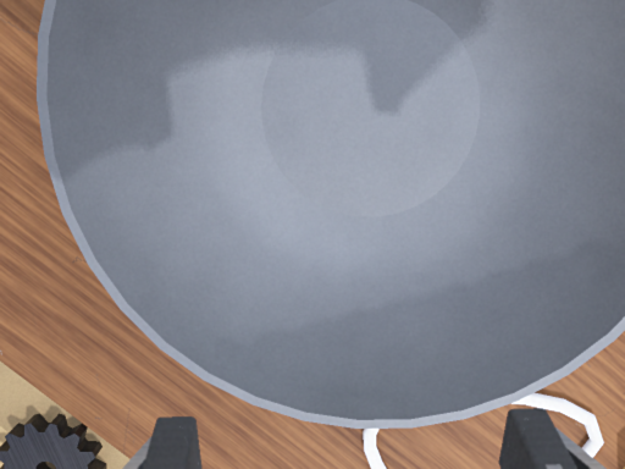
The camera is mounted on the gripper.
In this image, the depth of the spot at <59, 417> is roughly 26 cm.
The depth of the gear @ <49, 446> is 25 cm.
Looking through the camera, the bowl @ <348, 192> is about 23 cm away.
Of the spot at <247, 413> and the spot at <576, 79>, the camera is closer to the spot at <576, 79>.
